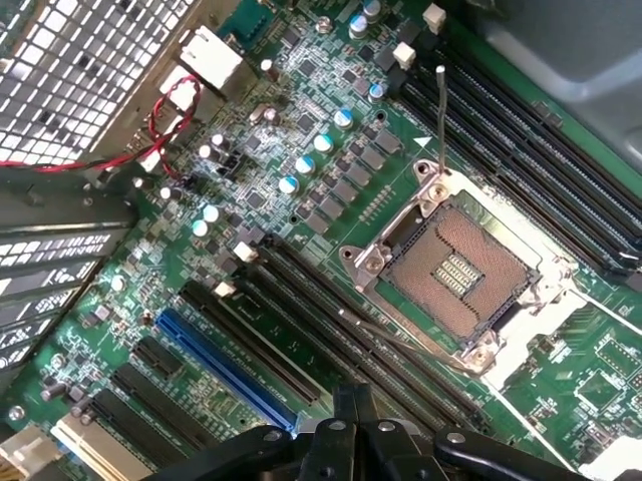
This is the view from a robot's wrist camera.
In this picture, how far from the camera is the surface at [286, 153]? Close to 20.0 centimetres.
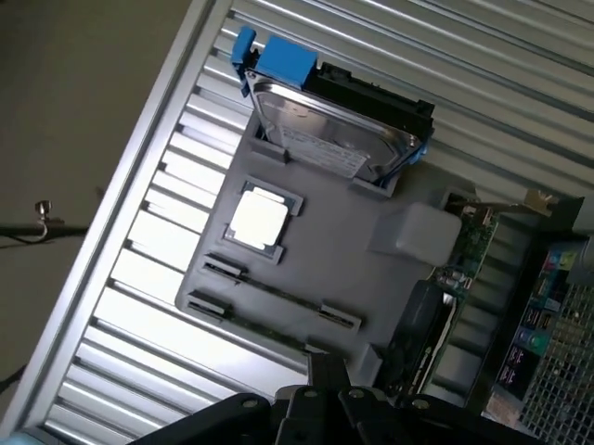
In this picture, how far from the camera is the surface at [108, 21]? Close to 130.0 centimetres.
